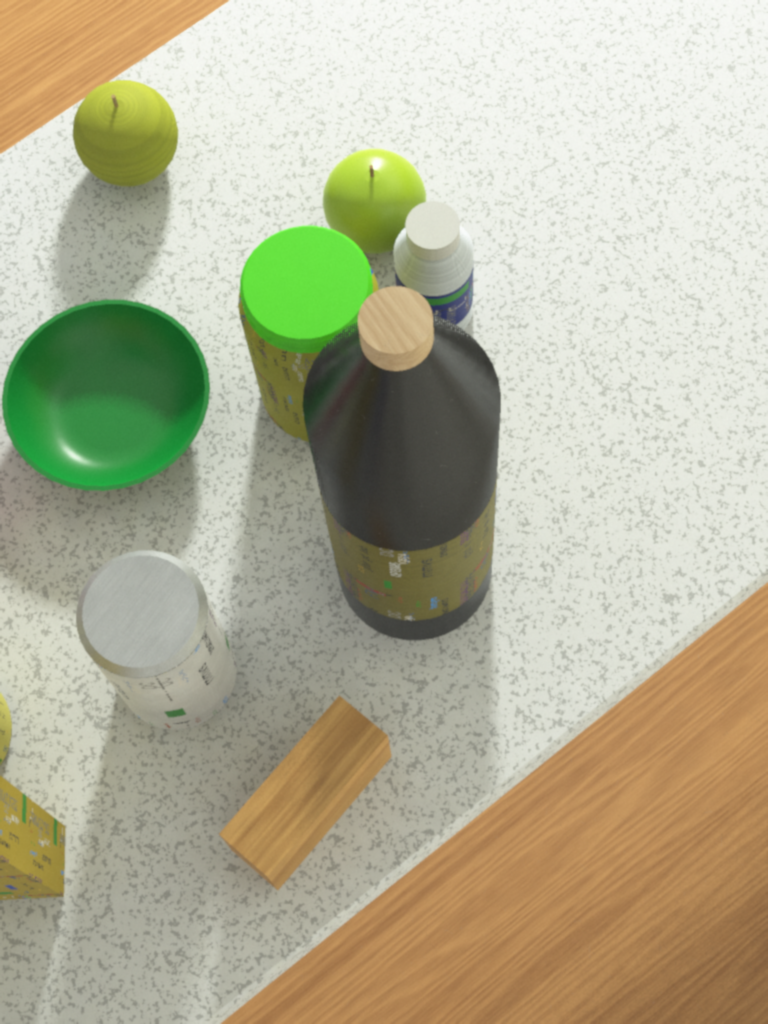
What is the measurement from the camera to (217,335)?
102.0 centimetres

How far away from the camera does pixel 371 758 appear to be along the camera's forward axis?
0.88 m

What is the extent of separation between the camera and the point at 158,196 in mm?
1055

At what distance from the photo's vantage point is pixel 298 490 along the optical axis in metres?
0.98

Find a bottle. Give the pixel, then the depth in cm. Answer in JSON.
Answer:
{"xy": [437, 261], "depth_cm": 93.5}

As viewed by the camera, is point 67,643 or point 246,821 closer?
point 246,821

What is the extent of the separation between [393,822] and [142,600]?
19.3 centimetres

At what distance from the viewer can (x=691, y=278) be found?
102.0cm

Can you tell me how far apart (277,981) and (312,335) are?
91.8cm

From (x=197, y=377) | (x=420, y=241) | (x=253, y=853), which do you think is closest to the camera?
(x=253, y=853)

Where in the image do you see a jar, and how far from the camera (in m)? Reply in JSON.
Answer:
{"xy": [298, 310], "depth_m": 0.874}

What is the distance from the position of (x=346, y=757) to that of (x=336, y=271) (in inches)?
9.95

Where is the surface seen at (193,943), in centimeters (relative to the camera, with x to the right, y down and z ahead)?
(-10.1, 22.9, 89.6)

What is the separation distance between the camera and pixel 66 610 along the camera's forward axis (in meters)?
0.96

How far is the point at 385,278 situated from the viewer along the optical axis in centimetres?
102.9

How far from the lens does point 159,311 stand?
0.99 m

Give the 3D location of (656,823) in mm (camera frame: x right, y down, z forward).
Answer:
(266, 304, 1645)

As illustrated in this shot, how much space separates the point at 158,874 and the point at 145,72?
0.51 meters

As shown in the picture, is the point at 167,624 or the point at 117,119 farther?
the point at 117,119
